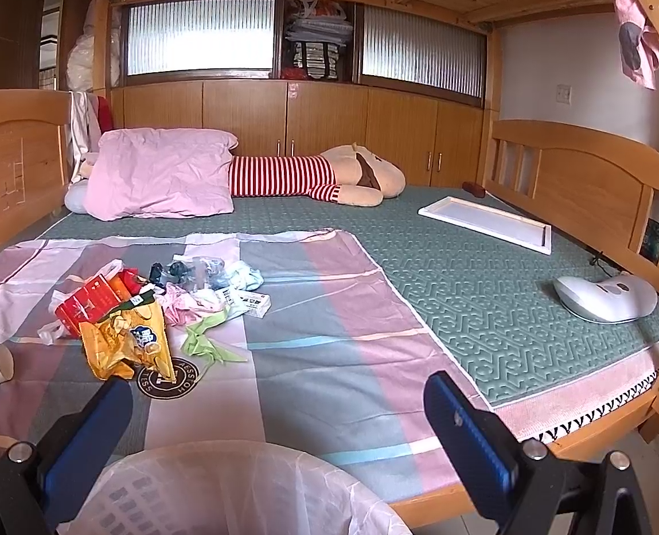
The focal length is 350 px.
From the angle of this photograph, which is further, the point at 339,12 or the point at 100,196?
the point at 339,12

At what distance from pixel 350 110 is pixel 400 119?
0.257 metres

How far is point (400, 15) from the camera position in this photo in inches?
55.03

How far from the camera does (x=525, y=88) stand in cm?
137.2

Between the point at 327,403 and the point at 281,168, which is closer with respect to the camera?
the point at 327,403

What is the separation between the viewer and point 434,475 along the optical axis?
315mm

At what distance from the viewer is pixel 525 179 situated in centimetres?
145.0

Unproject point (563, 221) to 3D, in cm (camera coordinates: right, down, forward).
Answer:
(96.3, -19.1, 120.1)

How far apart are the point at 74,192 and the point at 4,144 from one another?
369 millimetres

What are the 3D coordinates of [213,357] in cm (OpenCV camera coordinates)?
(-15.0, 11.9, 43.6)

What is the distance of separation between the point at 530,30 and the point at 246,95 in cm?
142.7

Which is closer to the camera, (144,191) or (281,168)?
(144,191)

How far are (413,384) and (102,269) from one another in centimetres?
49.1

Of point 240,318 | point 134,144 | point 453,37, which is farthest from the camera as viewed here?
point 453,37

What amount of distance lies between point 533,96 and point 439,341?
4.849 feet

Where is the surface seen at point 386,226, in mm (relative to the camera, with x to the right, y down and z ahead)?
(172, -121, 1044)

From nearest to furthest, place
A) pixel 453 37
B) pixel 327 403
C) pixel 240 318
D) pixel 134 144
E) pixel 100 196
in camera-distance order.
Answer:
pixel 327 403 → pixel 240 318 → pixel 100 196 → pixel 134 144 → pixel 453 37

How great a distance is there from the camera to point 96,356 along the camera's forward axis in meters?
0.371

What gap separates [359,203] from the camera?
1227 millimetres

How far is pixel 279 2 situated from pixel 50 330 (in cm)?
163.7

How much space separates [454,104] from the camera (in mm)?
1608

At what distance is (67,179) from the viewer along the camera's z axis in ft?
3.303

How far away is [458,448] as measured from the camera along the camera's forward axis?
0.279 ft
